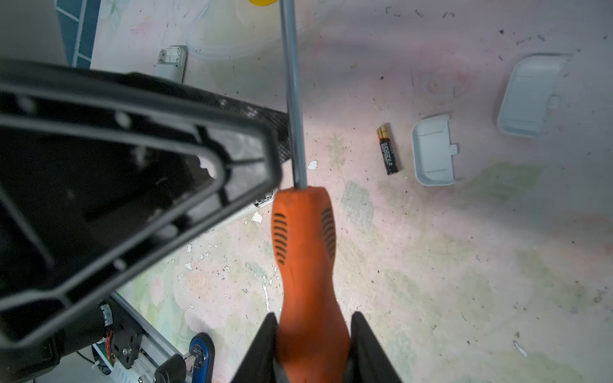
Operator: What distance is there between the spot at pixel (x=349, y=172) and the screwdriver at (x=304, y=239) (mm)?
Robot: 169 millimetres
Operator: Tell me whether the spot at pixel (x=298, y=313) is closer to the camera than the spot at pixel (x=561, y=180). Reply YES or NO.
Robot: YES
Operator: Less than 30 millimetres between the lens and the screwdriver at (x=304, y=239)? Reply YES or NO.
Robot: NO
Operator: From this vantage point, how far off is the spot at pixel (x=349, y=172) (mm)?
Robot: 226 millimetres
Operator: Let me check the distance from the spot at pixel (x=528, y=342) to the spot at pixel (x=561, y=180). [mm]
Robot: 120 millimetres
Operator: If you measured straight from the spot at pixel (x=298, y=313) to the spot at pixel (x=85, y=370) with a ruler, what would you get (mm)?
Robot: 643 millimetres
